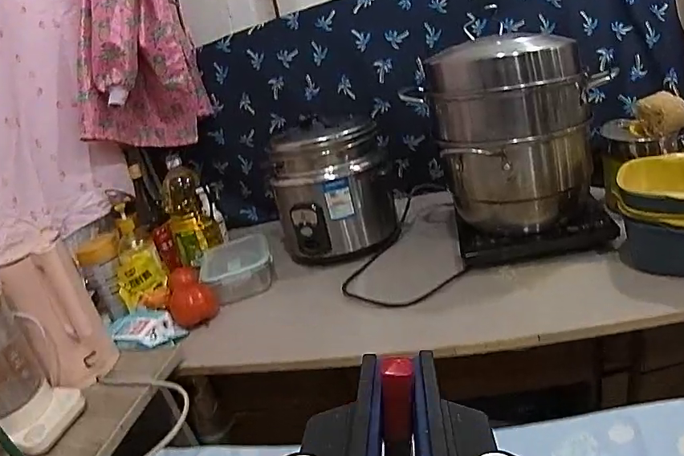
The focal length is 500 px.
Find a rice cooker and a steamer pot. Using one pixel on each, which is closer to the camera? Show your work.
Rice cooker: pixel (328, 189), depth ≈ 93.2 cm
Steamer pot: pixel (513, 133), depth ≈ 75.8 cm
Depths: 75.8 < 93.2
Closer: steamer pot
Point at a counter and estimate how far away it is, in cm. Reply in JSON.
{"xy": [517, 294], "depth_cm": 76.6}
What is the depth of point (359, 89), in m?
1.133
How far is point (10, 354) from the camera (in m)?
0.544
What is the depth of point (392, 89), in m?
1.125
